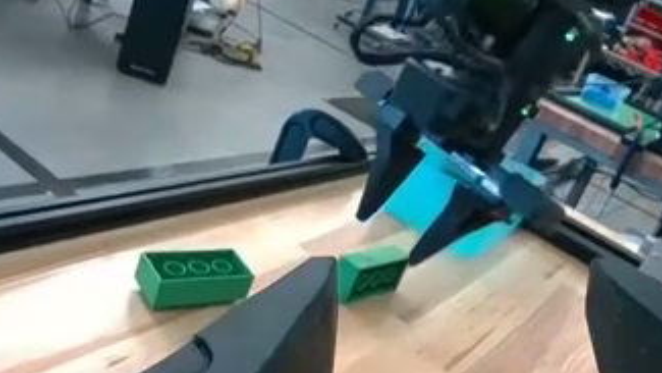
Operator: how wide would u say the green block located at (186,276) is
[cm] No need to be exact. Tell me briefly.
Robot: That'd be about 3 cm.
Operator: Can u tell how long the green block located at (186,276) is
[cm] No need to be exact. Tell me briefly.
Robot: I make the green block located at (186,276) about 7 cm.
